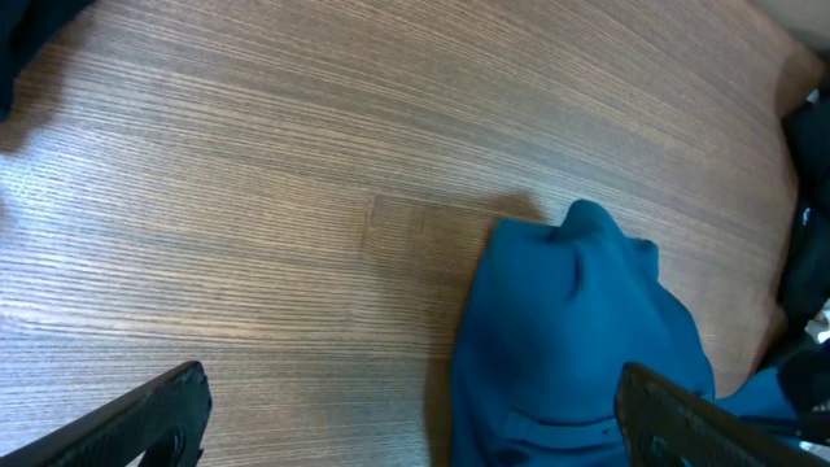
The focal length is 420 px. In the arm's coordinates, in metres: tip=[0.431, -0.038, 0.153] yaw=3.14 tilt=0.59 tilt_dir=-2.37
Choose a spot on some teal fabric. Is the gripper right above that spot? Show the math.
Teal fabric: at (572, 313)
Where the gripper would land: (289, 276)
Error right in the picture: about 0.143 m
Error up in the picture: about -0.018 m
Picture right, in the arm's axes = (cos(yaw), sin(yaw)) = (cos(3.14), sin(3.14)) = (-1.000, 0.002)
Picture up, in the arm's axes = (-sin(yaw), cos(yaw)) = (-0.002, -1.000)
Move = error right * picture right + error up * picture up = 0.143 * (-1.000, 0.002) + (-0.018) * (-0.002, -1.000) = (-0.143, 0.018) m
Goal = tip + move = (0.431, -0.038) + (-0.143, 0.018) = (0.288, -0.020) m
Length of the move = sqrt((-0.143)^2 + 0.018^2) = 0.144 m
Lined up (within 0.02 m)? 0.144 >= 0.02, so no
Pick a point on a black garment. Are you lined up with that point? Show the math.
Black garment: at (23, 40)
Where the gripper would land: (289, 276)
Error right in the picture: about -0.110 m
Error up in the picture: about 0.109 m
Picture right, in the arm's axes = (cos(yaw), sin(yaw)) = (cos(3.14), sin(3.14)) = (-1.000, 0.002)
Picture up, in the arm's axes = (-sin(yaw), cos(yaw)) = (-0.002, -1.000)
Move = error right * picture right + error up * picture up = -0.110 * (-1.000, 0.002) + 0.109 * (-0.002, -1.000) = (0.110, -0.109) m
Goal = tip + move = (0.431, -0.038) + (0.110, -0.109) = (0.541, -0.147) m
Length of the move = sqrt(0.110^2 + (-0.109)^2) = 0.155 m
Lined up (within 0.02 m)? 0.155 >= 0.02, so no
